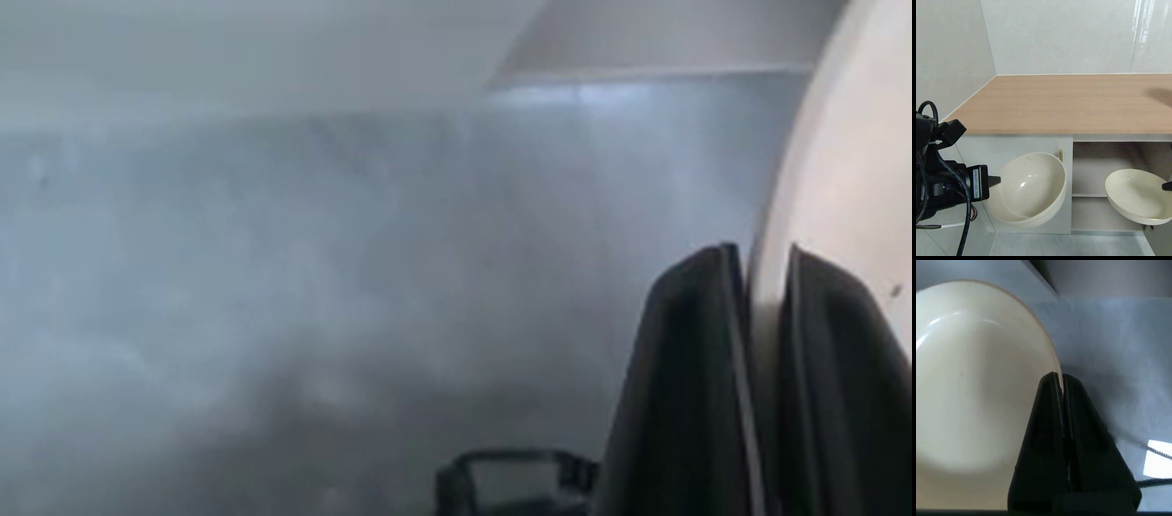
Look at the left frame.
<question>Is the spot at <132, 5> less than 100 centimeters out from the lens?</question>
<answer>yes</answer>
